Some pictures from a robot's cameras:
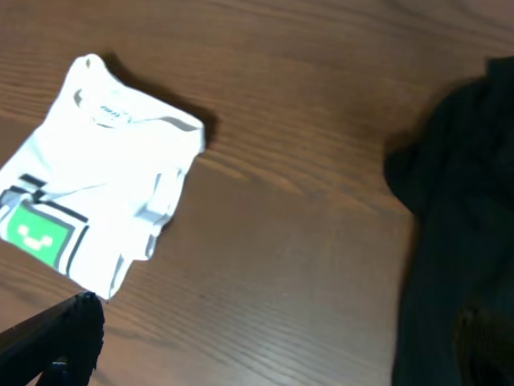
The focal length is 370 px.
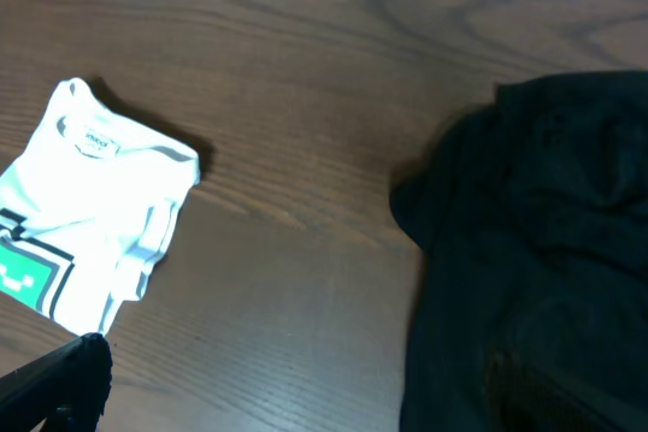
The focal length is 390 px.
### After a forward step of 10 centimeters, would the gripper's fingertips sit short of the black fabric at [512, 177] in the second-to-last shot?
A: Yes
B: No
A

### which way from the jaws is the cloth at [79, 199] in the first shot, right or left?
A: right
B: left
B

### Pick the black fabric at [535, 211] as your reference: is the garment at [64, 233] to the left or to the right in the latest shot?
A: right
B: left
B

